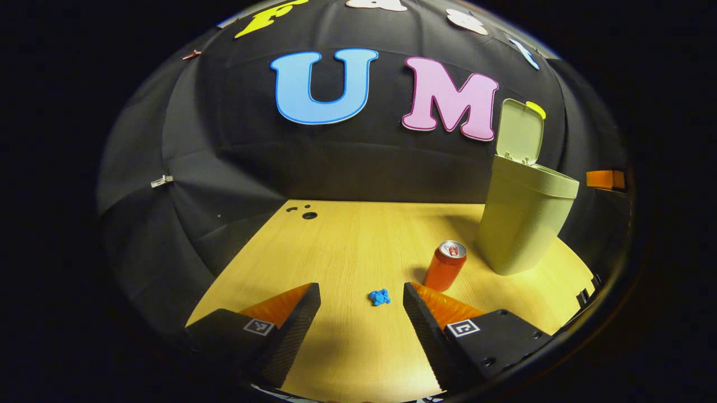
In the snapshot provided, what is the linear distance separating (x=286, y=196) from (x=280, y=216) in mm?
112

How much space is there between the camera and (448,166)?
1.903ft

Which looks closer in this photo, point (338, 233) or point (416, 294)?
point (416, 294)

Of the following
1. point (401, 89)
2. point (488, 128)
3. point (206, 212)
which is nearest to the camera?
point (401, 89)

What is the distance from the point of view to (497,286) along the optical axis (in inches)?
11.07

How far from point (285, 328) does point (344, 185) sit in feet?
1.973

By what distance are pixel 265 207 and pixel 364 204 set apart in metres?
0.418

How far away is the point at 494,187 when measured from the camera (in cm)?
36.4

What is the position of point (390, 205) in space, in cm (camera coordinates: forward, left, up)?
(70.6, -12.3, 0.4)

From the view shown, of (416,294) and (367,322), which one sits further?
(367,322)

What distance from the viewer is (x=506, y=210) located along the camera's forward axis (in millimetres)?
313

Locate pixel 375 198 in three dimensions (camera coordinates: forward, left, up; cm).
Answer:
(68.2, -6.0, 3.3)

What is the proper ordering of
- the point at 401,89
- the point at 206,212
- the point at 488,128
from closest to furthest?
the point at 401,89 → the point at 488,128 → the point at 206,212

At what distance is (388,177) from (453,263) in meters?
0.430

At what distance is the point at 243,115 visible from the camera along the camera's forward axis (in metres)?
0.445

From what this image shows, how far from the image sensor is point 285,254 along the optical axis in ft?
1.361

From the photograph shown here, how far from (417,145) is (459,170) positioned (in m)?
0.205

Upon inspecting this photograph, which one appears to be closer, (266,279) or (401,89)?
(266,279)

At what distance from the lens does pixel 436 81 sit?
1.290 feet

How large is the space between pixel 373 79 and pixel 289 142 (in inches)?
13.85

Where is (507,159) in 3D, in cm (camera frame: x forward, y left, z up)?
(29.0, -33.2, 12.0)

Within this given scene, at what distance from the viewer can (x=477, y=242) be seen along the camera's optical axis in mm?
440

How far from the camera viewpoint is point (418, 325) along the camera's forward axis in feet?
0.306
